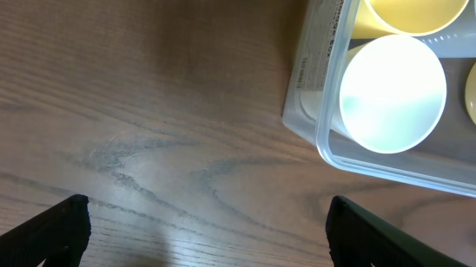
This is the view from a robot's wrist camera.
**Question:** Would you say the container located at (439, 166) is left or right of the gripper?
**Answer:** right

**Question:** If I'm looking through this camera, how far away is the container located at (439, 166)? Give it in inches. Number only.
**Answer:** 11.6

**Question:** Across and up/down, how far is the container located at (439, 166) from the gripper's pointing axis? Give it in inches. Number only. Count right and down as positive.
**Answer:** [9.7, 4.2]

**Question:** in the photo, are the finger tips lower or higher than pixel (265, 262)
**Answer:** higher

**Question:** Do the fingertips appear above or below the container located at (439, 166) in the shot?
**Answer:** below

